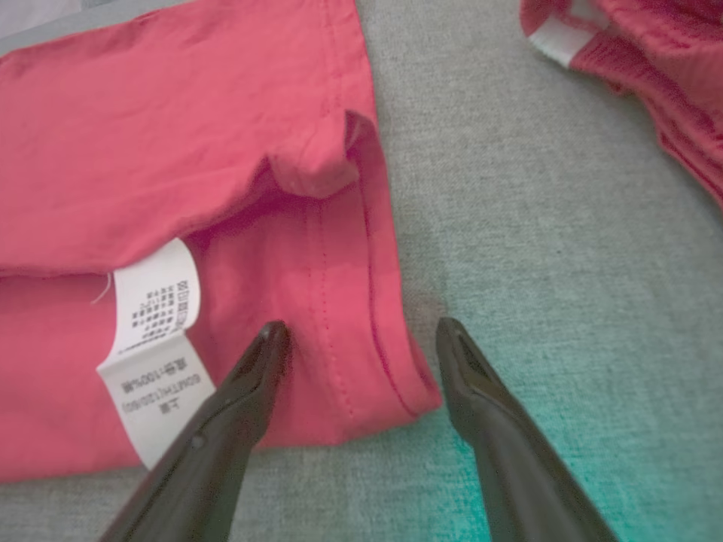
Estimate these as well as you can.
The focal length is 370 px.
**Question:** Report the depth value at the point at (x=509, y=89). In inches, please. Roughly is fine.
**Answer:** 5 inches.

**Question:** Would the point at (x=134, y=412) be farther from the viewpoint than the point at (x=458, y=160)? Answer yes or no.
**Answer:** No.

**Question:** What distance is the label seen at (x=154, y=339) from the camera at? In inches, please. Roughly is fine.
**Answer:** 3 inches.

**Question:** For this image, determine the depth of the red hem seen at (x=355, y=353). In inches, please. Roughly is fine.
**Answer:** 4 inches.

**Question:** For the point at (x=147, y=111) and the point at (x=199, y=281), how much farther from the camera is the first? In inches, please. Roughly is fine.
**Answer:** 2 inches.

